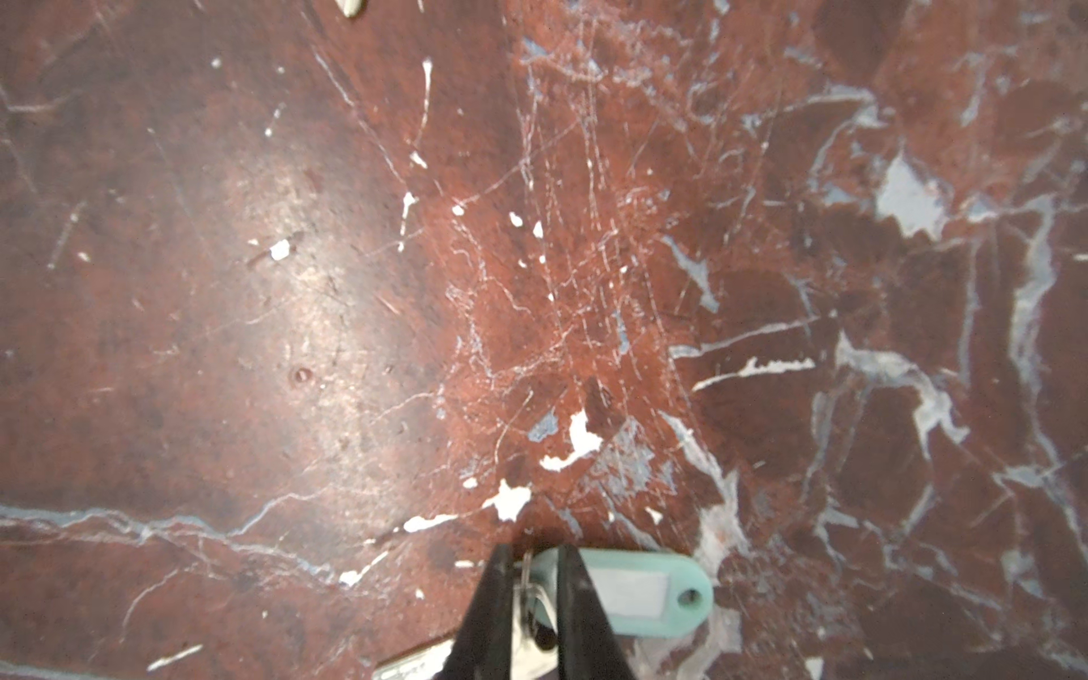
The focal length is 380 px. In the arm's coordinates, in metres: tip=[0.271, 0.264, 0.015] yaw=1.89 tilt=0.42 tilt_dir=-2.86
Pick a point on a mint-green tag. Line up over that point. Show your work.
Mint-green tag: at (639, 588)
Where the gripper would land: (525, 546)
Gap right in the picture ≈ 0.030 m
Gap up in the picture ≈ -0.011 m
Picture right, in the arm's axes = (cos(yaw), sin(yaw)) = (cos(1.89), sin(1.89)) = (-0.314, 0.949)
Picture up, in the arm's axes = (-sin(yaw), cos(yaw)) = (-0.949, -0.314)
Move = gap right × picture right + gap up × picture up = 0.030 × (-0.314, 0.949) + (-0.011) × (-0.949, -0.314) = (0.001, 0.032) m
New position = tip + move = (0.271, 0.264) + (0.001, 0.032) = (0.272, 0.296) m
Distance to move = √(0.001² + 0.032²) = 0.032 m
Already lined up (within 0.02 m)? 0.032 ≥ 0.02, so no
